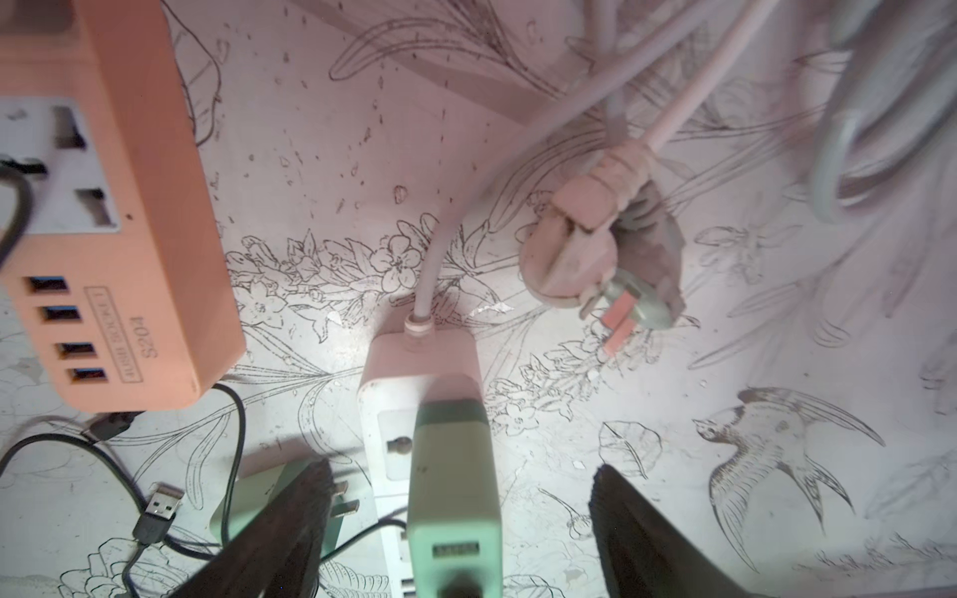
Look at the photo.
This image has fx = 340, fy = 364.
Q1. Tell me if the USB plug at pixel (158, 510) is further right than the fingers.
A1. No.

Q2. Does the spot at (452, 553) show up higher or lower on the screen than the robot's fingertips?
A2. In the shot, the spot at (452, 553) appears lower than the robot's fingertips.

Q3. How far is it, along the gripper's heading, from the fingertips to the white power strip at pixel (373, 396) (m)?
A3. Approx. 0.032 m.

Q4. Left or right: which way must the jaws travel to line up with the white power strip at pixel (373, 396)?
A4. Left, that's it.

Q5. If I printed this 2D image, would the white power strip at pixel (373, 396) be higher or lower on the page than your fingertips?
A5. In the 2D image, the white power strip at pixel (373, 396) appears higher than the fingertips.

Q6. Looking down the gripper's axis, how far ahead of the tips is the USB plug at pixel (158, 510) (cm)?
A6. Roughly 4.5 cm ahead of the tips.

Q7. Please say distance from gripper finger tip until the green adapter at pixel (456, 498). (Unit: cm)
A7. That's about 0.4 cm.

